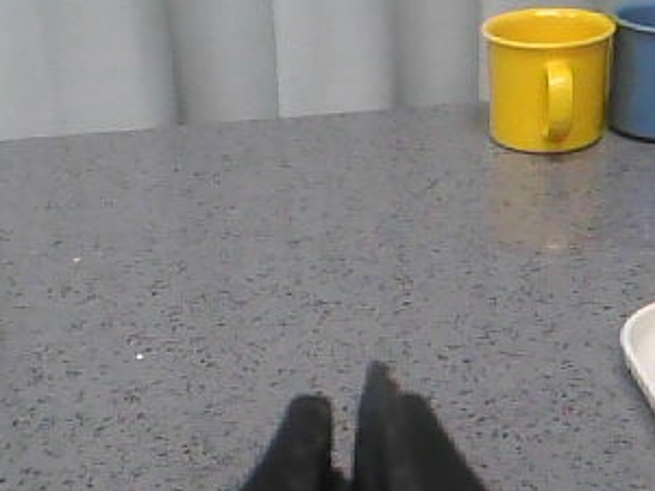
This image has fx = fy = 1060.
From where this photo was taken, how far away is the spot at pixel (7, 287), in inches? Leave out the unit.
20.6
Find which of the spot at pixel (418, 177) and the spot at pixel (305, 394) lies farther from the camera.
spot at pixel (418, 177)
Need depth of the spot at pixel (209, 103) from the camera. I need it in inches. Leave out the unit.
28.4
